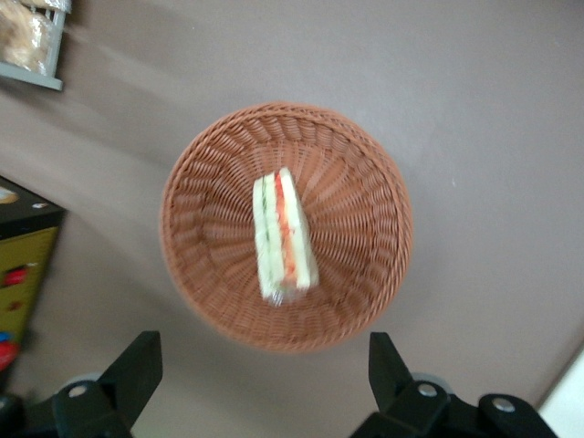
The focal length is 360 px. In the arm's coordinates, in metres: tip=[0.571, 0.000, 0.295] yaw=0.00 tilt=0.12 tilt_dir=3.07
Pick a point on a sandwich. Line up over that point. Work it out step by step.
Sandwich: at (285, 238)
Spot straight below the gripper: (304, 243)
Gap right in the image ≈ -0.020 m
Gap up in the image ≈ 0.006 m
Image right, in the arm's axes = (cos(yaw), sin(yaw)) = (cos(0.00), sin(0.00)) = (1.000, 0.000)
Image up, in the arm's axes = (-sin(yaw), cos(yaw)) = (0.000, 1.000)
Move = gap right · image right + gap up · image up = -0.020 · (1.000, 0.000) + 0.006 · (0.000, 1.000) = (-0.020, 0.006) m
Goal = tip + move = (0.571, 0.000) + (-0.020, 0.006) = (0.551, 0.006) m
Length of the move = √((-0.020)² + 0.006²) = 0.021 m
Lined up to begin with (within 0.02 m)? 0.021 ≥ 0.02, so no
